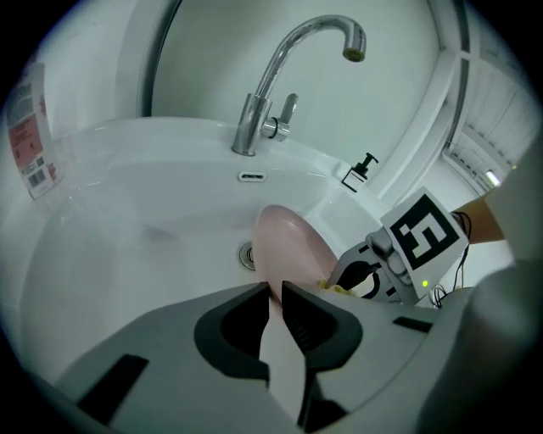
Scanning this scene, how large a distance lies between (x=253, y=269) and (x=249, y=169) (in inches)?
7.32

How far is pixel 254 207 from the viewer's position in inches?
10.38

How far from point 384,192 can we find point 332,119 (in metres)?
1.07

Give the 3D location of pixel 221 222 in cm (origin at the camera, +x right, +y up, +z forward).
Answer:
(-10.4, -0.9, 24.2)

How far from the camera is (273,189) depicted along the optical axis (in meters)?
0.26

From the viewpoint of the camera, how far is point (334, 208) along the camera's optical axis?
381 millimetres

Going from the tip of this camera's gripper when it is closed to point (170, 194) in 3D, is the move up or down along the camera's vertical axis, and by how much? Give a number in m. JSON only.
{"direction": "up", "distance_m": 0.089}

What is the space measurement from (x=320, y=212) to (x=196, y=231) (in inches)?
13.73

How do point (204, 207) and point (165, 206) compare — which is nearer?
point (165, 206)

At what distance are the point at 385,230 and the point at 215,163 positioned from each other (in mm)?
244

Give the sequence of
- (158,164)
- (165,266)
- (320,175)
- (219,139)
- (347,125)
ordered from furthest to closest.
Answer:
(347,125) > (320,175) > (219,139) > (165,266) > (158,164)

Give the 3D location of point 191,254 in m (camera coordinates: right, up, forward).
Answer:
(-0.144, -0.064, 0.197)

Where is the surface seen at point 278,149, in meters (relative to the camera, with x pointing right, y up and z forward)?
(0.013, 0.173, 0.300)

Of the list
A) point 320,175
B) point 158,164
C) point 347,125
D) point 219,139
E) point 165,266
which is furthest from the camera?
point 347,125

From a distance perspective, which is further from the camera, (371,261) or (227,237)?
(227,237)

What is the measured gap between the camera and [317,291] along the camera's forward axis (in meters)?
0.09

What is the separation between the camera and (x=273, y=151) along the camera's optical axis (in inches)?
11.54

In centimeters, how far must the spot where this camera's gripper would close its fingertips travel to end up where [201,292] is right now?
15.0

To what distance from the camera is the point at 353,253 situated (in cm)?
17.0

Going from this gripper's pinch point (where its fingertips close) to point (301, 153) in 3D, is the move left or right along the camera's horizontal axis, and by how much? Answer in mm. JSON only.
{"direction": "right", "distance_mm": 74}

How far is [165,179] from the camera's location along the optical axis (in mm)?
146

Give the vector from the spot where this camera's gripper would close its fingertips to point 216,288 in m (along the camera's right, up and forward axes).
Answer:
(-0.101, -0.063, 0.075)

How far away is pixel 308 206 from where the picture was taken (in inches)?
14.26

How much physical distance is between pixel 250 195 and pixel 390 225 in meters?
0.22

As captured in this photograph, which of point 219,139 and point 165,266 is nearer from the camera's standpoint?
point 165,266

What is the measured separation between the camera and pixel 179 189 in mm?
167

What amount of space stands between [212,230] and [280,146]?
256 mm
